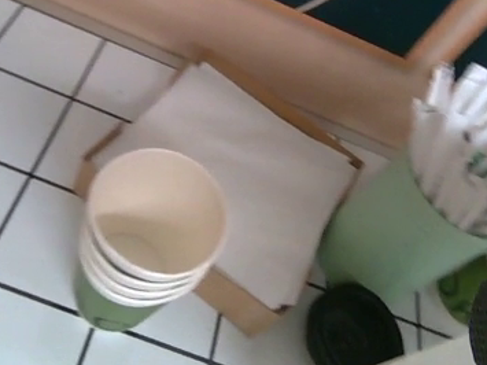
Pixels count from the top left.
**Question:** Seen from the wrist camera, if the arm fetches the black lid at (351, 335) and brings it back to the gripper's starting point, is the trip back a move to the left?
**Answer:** yes

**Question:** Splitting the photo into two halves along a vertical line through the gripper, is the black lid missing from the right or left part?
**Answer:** left

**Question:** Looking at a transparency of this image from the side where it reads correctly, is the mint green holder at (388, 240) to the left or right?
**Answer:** right

